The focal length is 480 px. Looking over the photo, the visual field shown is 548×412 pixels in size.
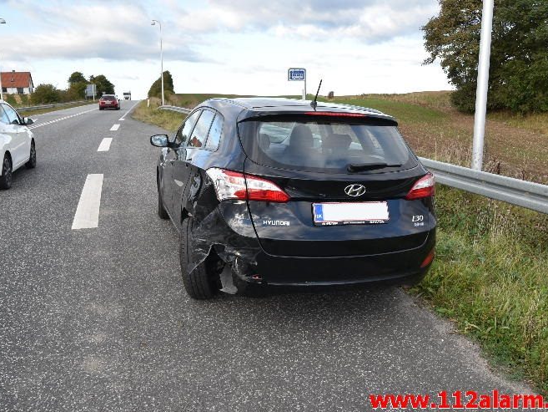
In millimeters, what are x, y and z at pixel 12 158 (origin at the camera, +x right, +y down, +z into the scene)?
(-4403, -802, 8125)

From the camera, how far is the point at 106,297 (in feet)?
12.4

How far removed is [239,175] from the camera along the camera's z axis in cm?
299

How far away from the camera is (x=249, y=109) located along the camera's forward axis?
10.9ft

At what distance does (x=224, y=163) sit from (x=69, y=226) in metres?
3.34

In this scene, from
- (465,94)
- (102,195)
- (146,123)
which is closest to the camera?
(102,195)

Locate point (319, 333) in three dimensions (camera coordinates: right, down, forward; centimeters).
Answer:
(31, 86, 328)

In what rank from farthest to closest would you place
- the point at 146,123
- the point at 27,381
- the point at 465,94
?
the point at 465,94
the point at 146,123
the point at 27,381

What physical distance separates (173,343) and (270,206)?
43.1 inches

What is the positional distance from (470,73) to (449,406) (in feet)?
123

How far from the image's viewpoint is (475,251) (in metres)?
4.53

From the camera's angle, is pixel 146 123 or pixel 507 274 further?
pixel 146 123

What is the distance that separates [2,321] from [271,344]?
1885mm

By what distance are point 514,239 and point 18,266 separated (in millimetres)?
4921

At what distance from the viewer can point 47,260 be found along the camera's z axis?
14.9 feet

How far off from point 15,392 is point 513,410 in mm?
2623

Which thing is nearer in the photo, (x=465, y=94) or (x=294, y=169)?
(x=294, y=169)

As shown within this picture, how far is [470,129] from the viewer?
28.6 metres

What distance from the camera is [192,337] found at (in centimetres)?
317

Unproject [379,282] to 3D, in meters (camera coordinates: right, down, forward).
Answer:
(0.68, 0.49, 3.11)

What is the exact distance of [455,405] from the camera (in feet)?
8.40

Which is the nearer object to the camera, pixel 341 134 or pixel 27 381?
pixel 27 381

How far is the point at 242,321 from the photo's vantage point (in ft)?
11.2
